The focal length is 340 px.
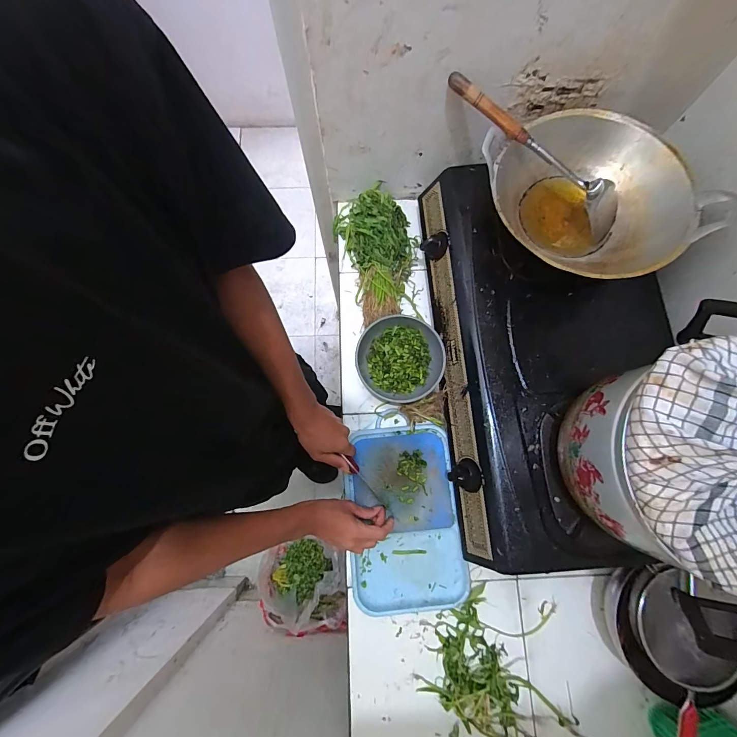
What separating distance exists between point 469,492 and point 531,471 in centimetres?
10.1

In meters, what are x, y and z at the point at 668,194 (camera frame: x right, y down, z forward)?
(0.460, -0.266, 0.517)

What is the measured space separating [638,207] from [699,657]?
0.68 meters

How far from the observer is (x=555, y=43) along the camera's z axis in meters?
0.47

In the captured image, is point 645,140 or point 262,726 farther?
point 262,726

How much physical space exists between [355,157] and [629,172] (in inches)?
18.21

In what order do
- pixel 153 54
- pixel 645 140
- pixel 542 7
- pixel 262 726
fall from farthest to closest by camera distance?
pixel 262 726 → pixel 645 140 → pixel 542 7 → pixel 153 54

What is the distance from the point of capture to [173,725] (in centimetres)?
68.7

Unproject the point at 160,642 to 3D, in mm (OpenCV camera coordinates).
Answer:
(-544, 718, 883)

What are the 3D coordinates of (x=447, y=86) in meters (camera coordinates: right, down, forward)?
(0.119, -0.426, 0.510)

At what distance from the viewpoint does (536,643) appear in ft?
1.86

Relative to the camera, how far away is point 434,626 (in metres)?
0.57

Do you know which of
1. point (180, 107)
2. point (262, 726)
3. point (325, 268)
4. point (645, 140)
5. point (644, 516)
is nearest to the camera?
point (180, 107)

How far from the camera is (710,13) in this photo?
446mm

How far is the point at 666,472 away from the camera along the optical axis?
12.53 inches

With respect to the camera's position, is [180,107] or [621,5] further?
[621,5]

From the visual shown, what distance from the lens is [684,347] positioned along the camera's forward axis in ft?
1.11

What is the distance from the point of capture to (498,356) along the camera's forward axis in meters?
0.56

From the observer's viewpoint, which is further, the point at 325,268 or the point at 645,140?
the point at 325,268

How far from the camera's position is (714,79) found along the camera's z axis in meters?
0.51

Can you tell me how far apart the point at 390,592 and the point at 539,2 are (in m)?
0.87

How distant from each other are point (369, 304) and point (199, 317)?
32.7 cm

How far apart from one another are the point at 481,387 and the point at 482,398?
0.02m
